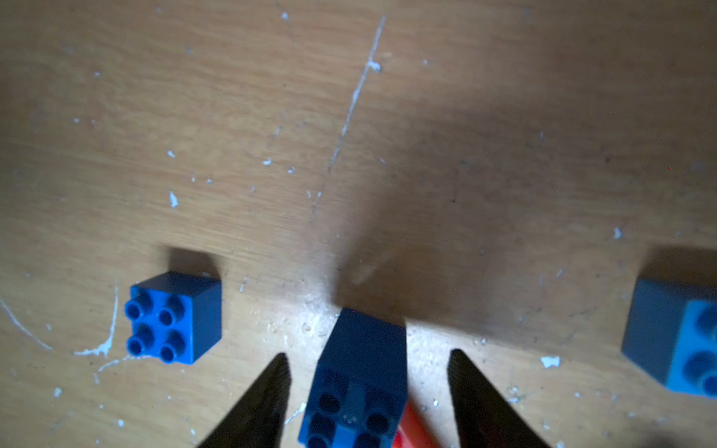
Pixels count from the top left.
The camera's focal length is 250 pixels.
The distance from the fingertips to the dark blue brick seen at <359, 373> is 11 mm.
